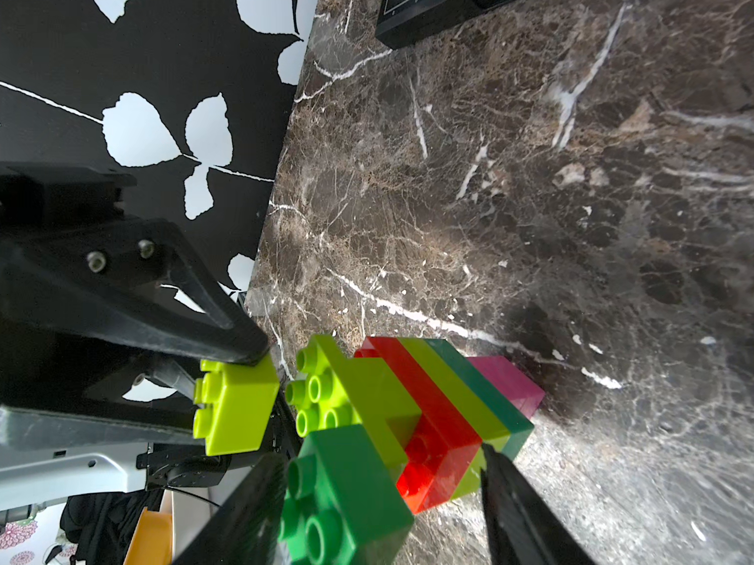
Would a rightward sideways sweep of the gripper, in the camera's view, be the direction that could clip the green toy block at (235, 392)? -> no
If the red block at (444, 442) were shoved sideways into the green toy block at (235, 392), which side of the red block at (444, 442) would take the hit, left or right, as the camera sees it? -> left
